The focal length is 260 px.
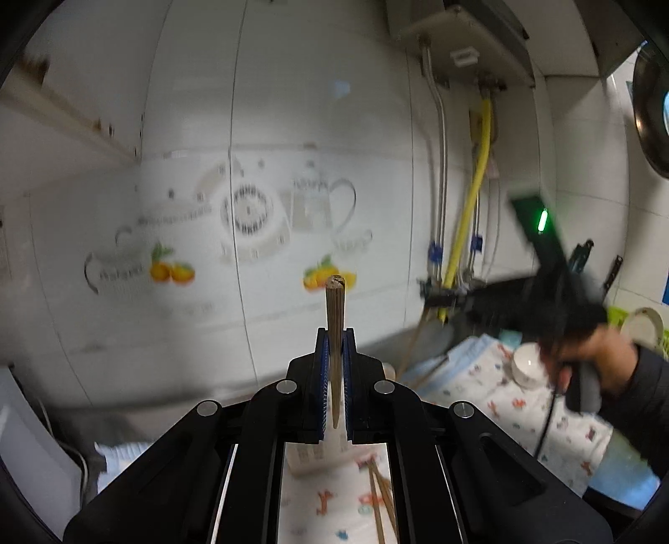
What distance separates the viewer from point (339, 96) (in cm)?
34.4

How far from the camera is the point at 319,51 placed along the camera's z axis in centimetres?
30.2

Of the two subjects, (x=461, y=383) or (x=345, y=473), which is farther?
(x=461, y=383)

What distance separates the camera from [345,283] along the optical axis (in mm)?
441

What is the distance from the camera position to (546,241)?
134 mm

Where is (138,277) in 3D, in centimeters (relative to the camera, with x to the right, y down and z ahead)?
(-26.4, 0.9, 26.8)

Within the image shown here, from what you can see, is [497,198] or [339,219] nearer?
[339,219]

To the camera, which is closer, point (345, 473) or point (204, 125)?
point (204, 125)

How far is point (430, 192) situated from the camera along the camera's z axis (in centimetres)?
49.3

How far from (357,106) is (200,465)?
0.457m

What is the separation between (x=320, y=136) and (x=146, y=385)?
47.6cm

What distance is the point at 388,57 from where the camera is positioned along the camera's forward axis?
1.191 ft

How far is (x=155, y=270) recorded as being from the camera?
279 millimetres

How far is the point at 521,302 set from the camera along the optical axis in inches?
6.04

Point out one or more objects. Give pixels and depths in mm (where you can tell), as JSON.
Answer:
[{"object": "patterned cloth", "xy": [502, 402], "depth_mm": 421}, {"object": "brown chopstick", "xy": [335, 318], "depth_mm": 112}, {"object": "green rack", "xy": [619, 314]}, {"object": "white bowl", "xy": [528, 366]}]

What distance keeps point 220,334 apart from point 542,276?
391 mm

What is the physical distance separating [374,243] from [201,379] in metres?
0.375

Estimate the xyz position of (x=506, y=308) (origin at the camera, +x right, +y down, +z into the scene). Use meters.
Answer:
(0.124, 0.027, 0.158)
